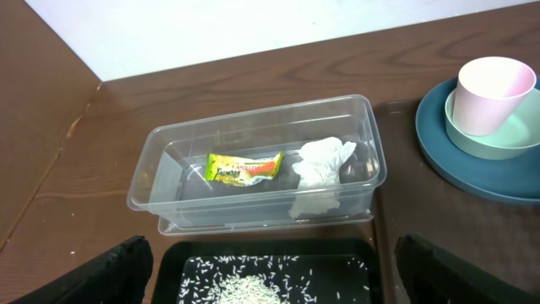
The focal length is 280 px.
Prompt: If the cup started tipping sideways toward the white tissue, which side of the cup, left or right as the camera sees it, would need a brace?
Response: Left

Prompt: Before grasping, the arm should get the cup into the image centre. Should the camera yaw right or left?
Response: Right

Prompt: Which edge of the image, right or left, should be trimmed inward to remove the yellow-green-orange snack wrapper while keeping the white tissue?
Response: Left

